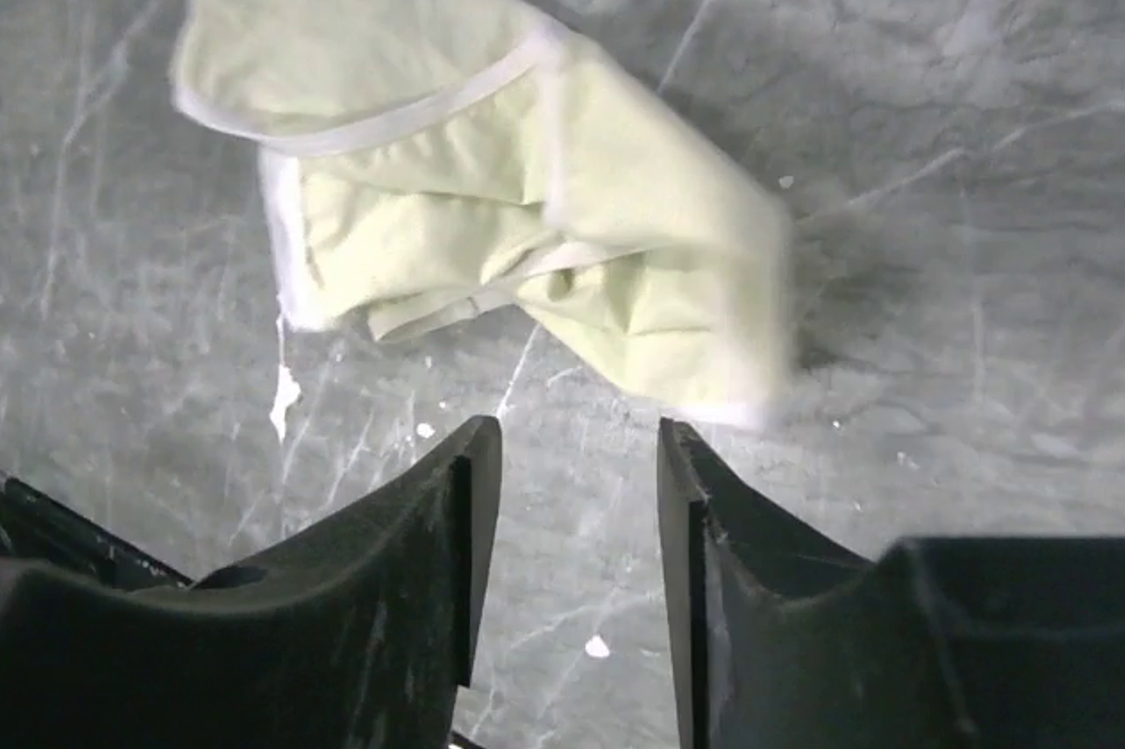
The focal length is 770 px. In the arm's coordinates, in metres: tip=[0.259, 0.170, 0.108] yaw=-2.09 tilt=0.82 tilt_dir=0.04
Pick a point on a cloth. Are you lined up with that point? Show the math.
Cloth: pixel (488, 178)
Where the gripper would land if lowered straight down: (738, 351)
Gap right in the picture: about -0.078 m
Gap up in the picture: about 0.048 m
Picture right, in the arm's axes = (cos(yaw), sin(yaw)) = (cos(-2.09), sin(-2.09)) = (-0.496, -0.868)
Picture up, in the arm's axes = (-sin(yaw), cos(yaw)) = (0.868, -0.496)
Move = gap right * picture right + gap up * picture up = -0.078 * (-0.496, -0.868) + 0.048 * (0.868, -0.496) = (0.080, 0.044) m
Goal = tip + move = (0.259, 0.170) + (0.080, 0.044) = (0.339, 0.214) m
Distance to move = sqrt(0.080^2 + 0.044^2) = 0.091 m
Lined up (within 0.02 m)? 0.091 >= 0.02, so no
